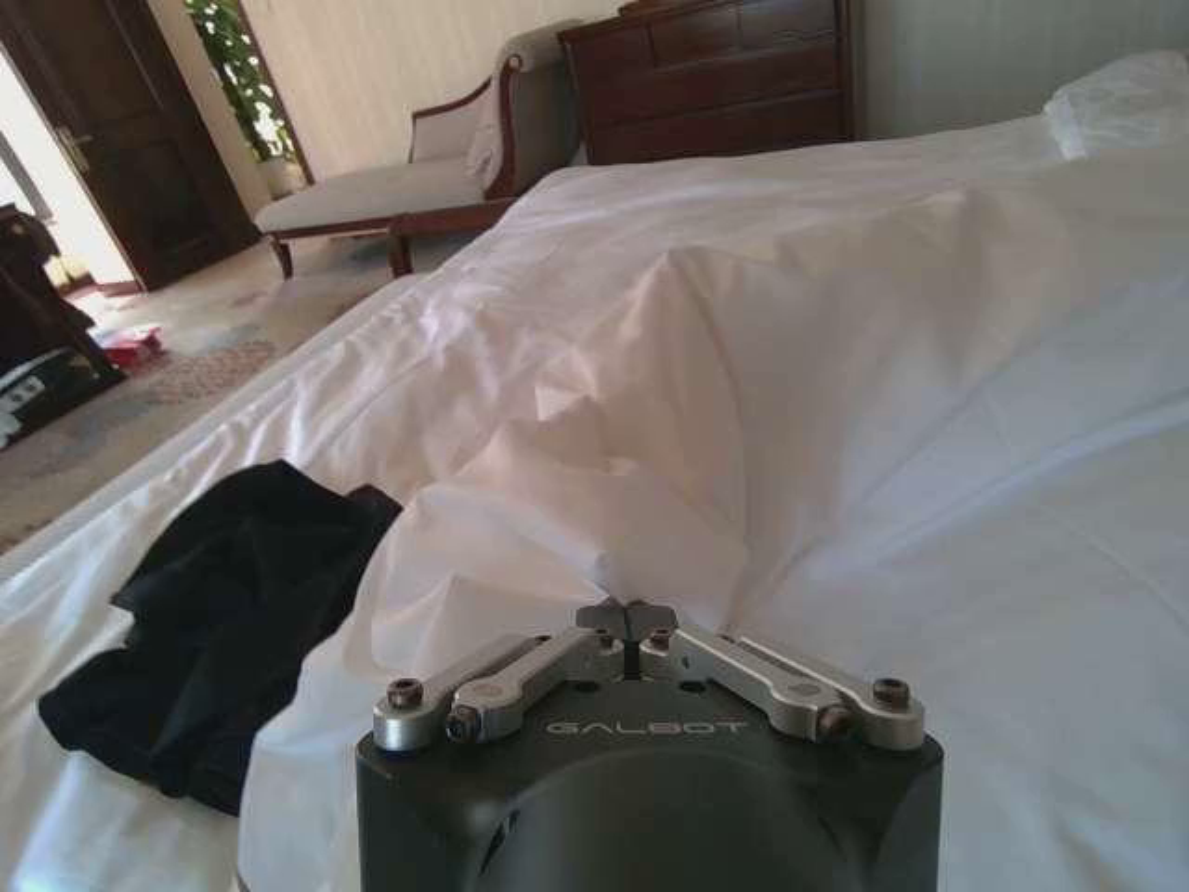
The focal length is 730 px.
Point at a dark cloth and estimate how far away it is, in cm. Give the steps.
Pixel: (249, 577)
Edge pixels: (128, 774), (297, 472)
Size in the image = sqrt((297 - 128)^2 + (774 - 472)^2) = 346 px
Real size ≈ 27.2 cm
Depth = focal length * real size / size in the image = 730 * 27.2 / 346 = 57.4 cm
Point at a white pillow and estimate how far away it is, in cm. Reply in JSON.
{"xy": [1134, 103], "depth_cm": 114.7}
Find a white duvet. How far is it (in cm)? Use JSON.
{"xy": [848, 400], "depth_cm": 40.5}
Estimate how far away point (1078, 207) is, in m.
0.418
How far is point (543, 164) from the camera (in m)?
3.314
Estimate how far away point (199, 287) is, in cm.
437.6
